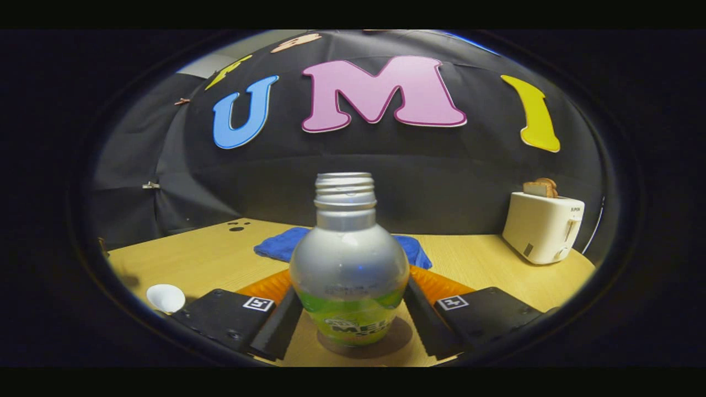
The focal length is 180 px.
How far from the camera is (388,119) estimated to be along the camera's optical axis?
364mm

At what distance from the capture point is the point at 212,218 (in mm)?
641

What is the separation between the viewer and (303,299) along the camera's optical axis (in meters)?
0.094

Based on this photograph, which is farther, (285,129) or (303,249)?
(285,129)

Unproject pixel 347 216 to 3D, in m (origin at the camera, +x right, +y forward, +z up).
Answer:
(0.000, 0.090, 0.000)

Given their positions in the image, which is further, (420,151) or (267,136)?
(267,136)

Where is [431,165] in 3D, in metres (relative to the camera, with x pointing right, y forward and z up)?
(0.193, 0.378, 0.135)

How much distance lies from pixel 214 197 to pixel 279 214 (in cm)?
37.3

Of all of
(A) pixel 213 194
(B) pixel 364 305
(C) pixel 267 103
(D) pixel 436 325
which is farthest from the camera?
(A) pixel 213 194

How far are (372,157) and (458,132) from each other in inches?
8.88

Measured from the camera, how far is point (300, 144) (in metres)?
0.452

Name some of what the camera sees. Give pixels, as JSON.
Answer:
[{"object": "round coaster", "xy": [375, 350]}, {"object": "toaster", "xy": [543, 226]}, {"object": "water bottle", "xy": [349, 264]}]

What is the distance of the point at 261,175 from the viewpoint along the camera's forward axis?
0.527 metres

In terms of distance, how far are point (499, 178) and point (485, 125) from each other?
15.4cm

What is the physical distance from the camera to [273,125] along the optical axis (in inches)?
17.68

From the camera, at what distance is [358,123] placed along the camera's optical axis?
1.274 feet

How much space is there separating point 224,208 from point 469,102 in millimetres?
930

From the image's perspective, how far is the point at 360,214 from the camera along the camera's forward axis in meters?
0.092
